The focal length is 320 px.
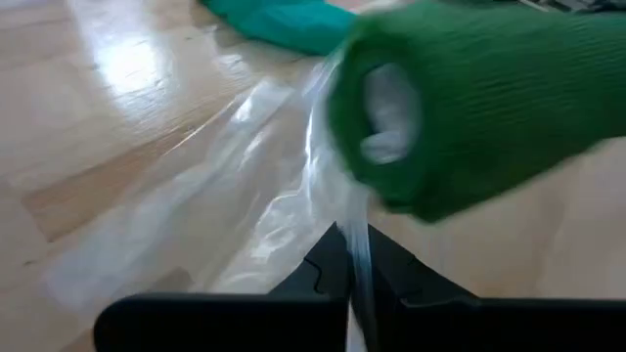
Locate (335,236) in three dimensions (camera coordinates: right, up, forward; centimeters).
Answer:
(0.6, -1.6, 8.9)

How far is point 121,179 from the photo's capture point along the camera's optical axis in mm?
166

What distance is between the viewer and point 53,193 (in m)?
0.15

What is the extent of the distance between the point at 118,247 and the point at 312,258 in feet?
0.37

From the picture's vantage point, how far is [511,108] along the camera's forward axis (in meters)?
0.06

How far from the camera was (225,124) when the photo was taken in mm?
204

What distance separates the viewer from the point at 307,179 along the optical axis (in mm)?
190

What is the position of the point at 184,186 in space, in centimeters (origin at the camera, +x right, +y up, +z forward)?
(-7.0, -0.4, 17.0)

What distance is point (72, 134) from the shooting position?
0.18 metres

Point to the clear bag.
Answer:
(357, 240)

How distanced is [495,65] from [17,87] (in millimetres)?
253

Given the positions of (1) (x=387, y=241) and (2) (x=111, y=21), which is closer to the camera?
(1) (x=387, y=241)

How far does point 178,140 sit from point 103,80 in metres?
0.07

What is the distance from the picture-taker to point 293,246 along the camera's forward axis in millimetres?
161

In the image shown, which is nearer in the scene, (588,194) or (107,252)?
(107,252)

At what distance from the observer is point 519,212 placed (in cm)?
20.7

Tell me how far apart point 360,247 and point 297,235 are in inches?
3.35

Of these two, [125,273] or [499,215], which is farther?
[499,215]
